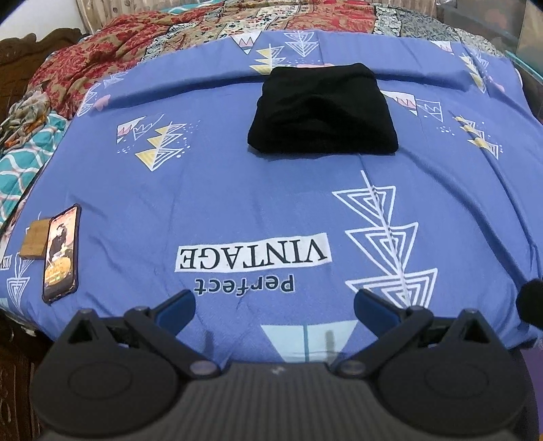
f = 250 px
additional distance the red patterned quilt seen at column 102, row 54 beyond the black pants seen at column 322, row 112: 10.4 inches
additional distance the blue bedsheet seen at column 238, row 190 beyond point column 206, row 389: 10.0 inches
additional distance point column 275, row 19 beyond point column 409, row 97: 3.8 inches
additional distance the phone seen at column 61, row 253 beyond point column 473, row 275: 2.0 inches
additional distance point column 109, row 160 beyond point column 98, row 215: 3.0 inches
range the red patterned quilt seen at column 102, row 54 to the blue bedsheet seen at column 238, row 190: 32.9 inches
point column 192, row 174 camera distance: 12.9 inches
point-to-point distance the black pants seen at column 322, row 112–the phone seen at column 61, row 253: 16.0 inches
